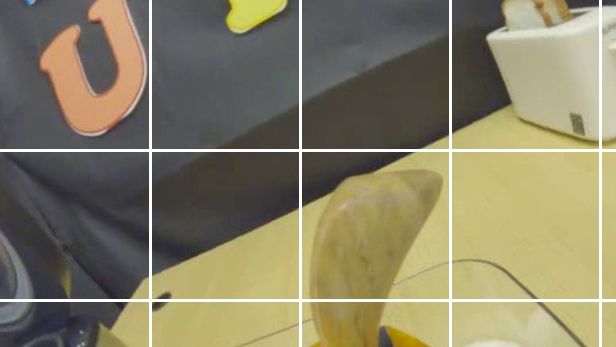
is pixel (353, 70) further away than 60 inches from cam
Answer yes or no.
no
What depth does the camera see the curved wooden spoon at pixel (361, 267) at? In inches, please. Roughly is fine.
~4 inches
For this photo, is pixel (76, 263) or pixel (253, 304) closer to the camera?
pixel (253, 304)
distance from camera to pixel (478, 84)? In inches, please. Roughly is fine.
~22 inches
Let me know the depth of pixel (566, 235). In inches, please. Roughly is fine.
~11 inches
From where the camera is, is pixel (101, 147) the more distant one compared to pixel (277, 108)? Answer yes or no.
yes
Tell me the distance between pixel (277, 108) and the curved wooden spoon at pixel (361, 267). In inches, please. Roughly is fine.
~22 inches
